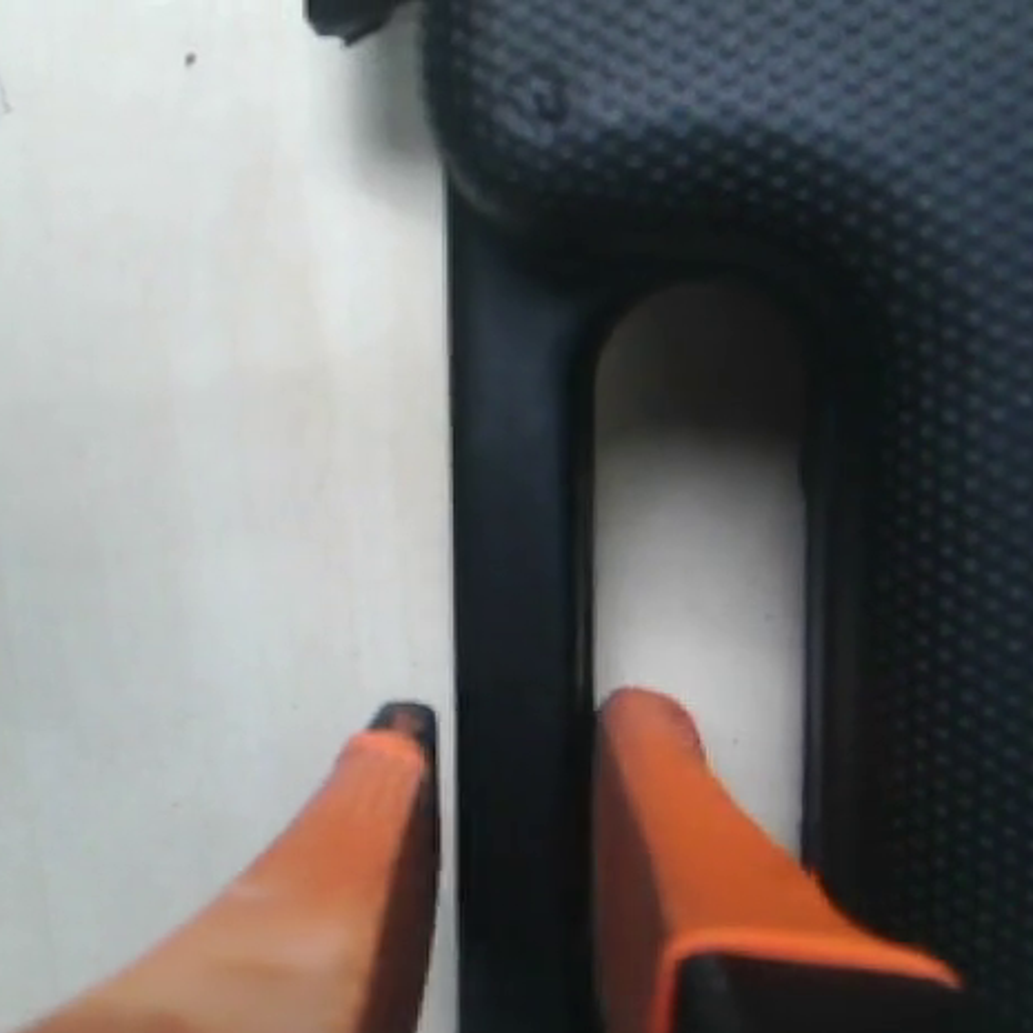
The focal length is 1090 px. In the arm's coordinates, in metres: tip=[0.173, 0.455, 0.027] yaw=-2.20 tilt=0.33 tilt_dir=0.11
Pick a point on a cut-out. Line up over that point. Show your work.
Cut-out: pixel (694, 489)
Where the gripper would land: (518, 779)
Error right in the picture ≈ 0.017 m
Error up in the picture ≈ 0.030 m
Picture right, in the arm's axes = (cos(yaw), sin(yaw)) = (cos(-2.20), sin(-2.20)) = (-0.589, -0.808)
Picture up, in the arm's axes = (-sin(yaw), cos(yaw)) = (0.808, -0.589)
Move = error right × picture right + error up × picture up = 0.017 × (-0.589, -0.808) + 0.030 × (0.808, -0.589) = (0.014, -0.031) m
Target = tip + move = (0.173, 0.455) + (0.014, -0.031) = (0.187, 0.424) m
Distance to move = √(0.014² + (-0.031)²) = 0.034 m
Lined up before the move (within 0.02 m)? 0.034 ≥ 0.02, so no
